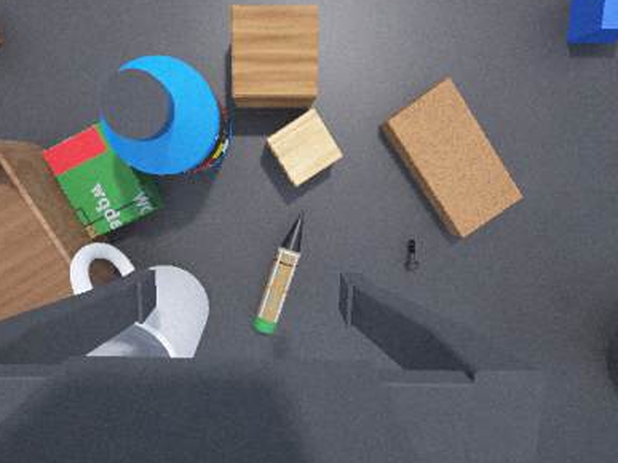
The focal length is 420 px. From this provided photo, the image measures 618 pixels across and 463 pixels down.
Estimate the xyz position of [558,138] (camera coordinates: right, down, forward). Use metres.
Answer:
(0.193, -0.073, 0.346)

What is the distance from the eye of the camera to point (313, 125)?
0.287m

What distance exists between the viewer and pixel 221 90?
313 mm

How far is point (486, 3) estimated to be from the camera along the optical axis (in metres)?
0.324

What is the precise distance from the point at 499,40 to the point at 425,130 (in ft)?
0.306

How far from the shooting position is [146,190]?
0.951ft

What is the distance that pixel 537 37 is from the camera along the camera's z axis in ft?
1.090

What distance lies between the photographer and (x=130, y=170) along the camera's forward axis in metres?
0.281

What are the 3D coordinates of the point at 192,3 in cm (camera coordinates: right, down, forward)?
(-8.6, -16.7, 30.1)

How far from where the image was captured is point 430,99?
0.308m

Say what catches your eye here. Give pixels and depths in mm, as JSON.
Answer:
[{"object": "bottle", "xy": [152, 114], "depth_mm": 177}, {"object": "block", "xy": [304, 147], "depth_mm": 288}, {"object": "box", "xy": [101, 182], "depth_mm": 281}, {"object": "marker", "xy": [280, 280], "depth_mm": 322}, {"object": "bolt", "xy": [411, 256], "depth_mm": 342}]

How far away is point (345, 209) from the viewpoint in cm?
33.7

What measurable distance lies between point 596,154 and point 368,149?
0.595 feet

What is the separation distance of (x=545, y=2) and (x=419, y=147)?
14.6cm

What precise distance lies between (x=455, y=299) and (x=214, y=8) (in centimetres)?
29.6
